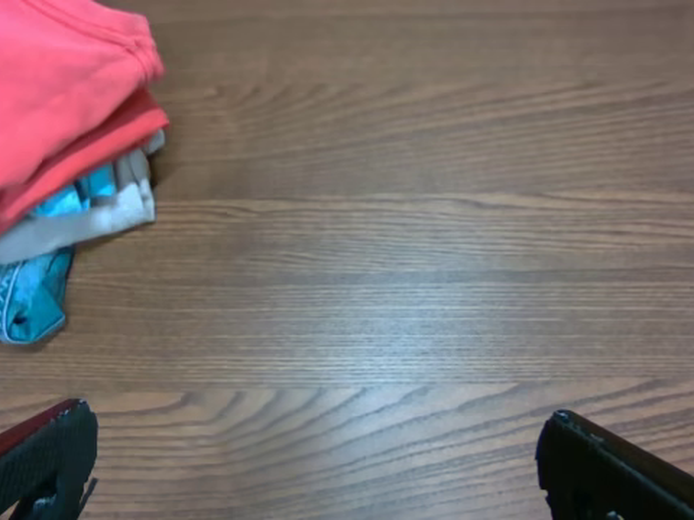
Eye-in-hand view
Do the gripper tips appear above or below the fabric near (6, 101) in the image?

Below.

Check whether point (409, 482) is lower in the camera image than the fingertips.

Yes.

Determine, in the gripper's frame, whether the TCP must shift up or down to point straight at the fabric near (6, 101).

Up.

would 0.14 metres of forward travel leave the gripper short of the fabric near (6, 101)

Yes.

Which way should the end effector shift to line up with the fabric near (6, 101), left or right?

Left.

